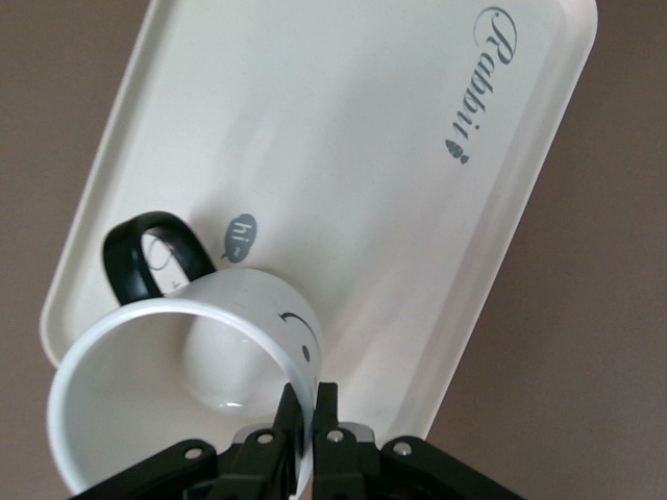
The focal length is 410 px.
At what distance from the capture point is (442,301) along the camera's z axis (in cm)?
23.7

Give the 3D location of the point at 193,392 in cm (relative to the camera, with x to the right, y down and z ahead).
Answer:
(-7.4, 7.1, 20.7)

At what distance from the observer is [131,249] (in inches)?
5.43

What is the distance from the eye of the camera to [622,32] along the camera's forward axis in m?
0.233

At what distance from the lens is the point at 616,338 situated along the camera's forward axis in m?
0.249

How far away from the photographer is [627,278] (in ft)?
0.809

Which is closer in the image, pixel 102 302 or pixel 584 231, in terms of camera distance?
pixel 102 302

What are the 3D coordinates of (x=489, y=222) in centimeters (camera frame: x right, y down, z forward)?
(8.9, -1.9, 23.6)

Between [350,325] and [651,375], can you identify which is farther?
[651,375]

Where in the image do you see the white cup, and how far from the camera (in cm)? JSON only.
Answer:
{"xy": [177, 396], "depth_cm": 19.7}

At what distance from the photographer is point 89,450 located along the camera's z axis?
0.141m

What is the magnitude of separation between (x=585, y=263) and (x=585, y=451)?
4.76 inches

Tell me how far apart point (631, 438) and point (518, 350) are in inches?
3.86

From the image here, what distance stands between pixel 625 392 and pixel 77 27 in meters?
0.380

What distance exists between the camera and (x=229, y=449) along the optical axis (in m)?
0.119

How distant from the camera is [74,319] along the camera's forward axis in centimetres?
22.0

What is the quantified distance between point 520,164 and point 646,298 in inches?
4.64

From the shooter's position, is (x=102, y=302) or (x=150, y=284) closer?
(x=150, y=284)
